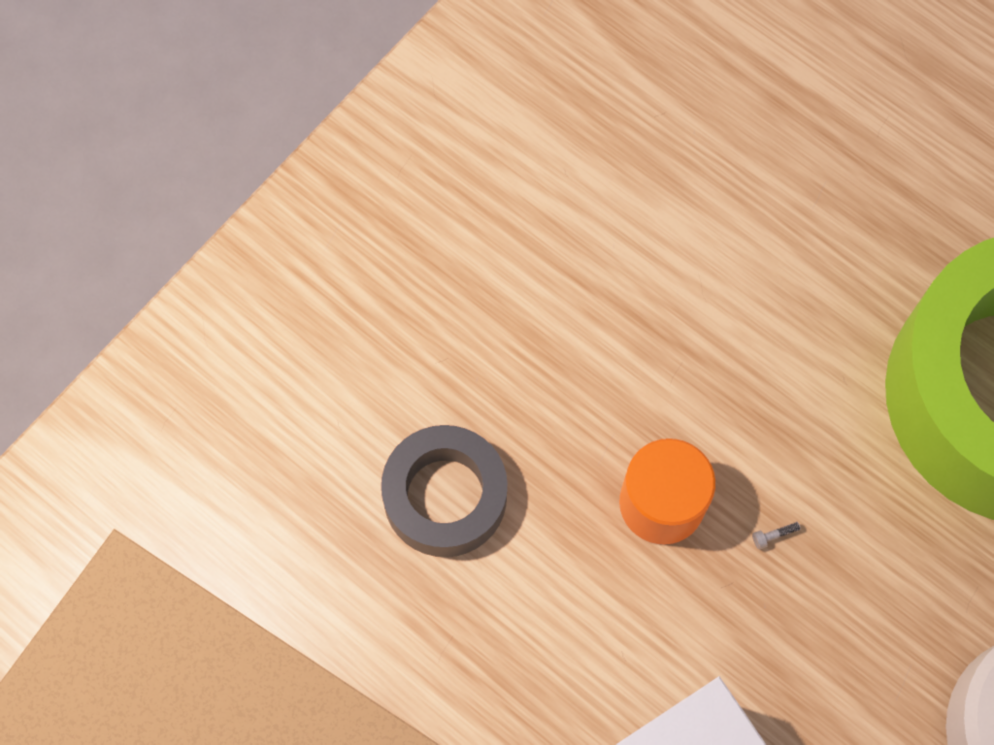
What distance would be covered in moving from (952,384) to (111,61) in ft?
4.03

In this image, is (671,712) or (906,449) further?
(906,449)

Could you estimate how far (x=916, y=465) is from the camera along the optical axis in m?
0.71

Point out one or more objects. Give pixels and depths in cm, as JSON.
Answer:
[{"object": "bolt", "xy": [774, 534], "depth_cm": 70.0}]

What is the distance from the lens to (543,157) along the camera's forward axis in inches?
30.00

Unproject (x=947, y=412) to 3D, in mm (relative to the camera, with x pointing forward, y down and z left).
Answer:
(674, 16, -181)

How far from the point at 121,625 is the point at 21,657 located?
0.04m

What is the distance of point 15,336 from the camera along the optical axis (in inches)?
63.58

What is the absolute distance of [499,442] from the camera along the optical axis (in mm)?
718

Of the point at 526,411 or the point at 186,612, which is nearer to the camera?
the point at 186,612

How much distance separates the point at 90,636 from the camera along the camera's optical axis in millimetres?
662

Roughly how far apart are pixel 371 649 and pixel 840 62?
0.35 meters

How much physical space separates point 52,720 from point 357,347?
0.20 m

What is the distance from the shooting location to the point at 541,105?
771mm

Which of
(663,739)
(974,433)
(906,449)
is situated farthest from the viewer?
(906,449)

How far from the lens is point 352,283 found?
0.74 m

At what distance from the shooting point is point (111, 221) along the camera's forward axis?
5.428 feet

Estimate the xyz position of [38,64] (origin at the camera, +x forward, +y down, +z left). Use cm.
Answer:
(171.0, -31.5, 46.9)
